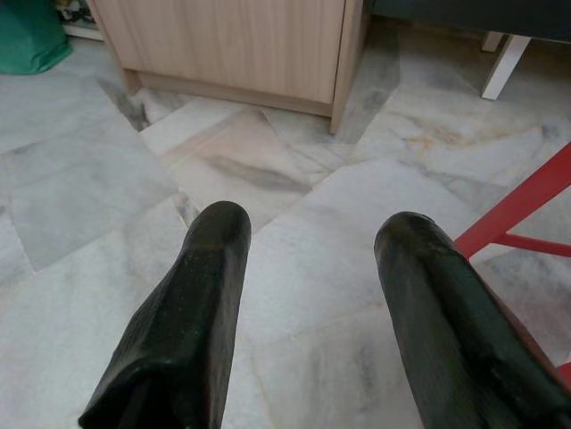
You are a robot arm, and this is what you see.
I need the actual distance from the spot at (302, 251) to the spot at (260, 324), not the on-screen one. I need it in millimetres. 164 mm
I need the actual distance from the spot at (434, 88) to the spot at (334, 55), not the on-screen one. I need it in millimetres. 419 mm
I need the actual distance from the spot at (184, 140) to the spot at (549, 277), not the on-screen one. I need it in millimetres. 831 mm
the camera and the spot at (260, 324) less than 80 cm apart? Yes
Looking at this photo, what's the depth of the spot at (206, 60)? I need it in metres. 0.82 m
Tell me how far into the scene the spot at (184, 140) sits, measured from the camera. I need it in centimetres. 88 cm
